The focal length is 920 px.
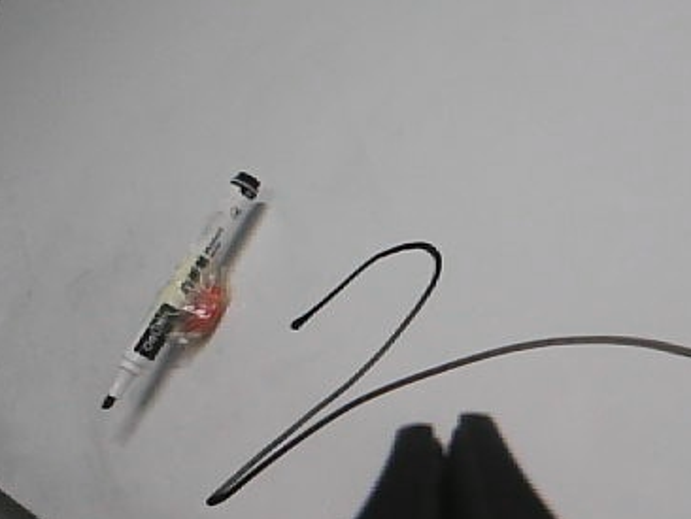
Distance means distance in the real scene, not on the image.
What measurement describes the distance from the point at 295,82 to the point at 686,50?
0.822 ft

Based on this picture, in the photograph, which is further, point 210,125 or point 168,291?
point 210,125

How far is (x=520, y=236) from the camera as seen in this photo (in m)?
0.382

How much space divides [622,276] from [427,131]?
0.148 m

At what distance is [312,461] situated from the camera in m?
0.398

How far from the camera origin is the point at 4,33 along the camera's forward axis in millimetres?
937

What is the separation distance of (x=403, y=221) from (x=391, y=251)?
1.6 centimetres

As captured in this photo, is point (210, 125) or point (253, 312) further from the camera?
point (210, 125)

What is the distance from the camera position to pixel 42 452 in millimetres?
529

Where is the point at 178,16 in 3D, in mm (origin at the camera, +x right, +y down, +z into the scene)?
(-121, -179, 694)

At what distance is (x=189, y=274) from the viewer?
0.489 meters

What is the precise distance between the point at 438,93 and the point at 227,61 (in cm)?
20.5

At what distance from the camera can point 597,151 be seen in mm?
375

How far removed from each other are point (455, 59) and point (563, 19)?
0.061 m

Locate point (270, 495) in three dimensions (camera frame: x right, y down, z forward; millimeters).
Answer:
(-31, 100, 404)

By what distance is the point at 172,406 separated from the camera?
47.7 cm

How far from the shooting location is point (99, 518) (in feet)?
1.539

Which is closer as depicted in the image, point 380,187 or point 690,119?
point 690,119

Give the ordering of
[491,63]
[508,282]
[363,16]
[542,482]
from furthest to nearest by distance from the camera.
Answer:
[363,16]
[491,63]
[508,282]
[542,482]

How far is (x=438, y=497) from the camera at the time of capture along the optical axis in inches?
3.61

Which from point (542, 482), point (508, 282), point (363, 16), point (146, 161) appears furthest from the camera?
point (146, 161)

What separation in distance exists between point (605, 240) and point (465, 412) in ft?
0.283

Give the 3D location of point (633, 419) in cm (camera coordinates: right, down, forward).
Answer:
(9.8, 5.5, 30.9)
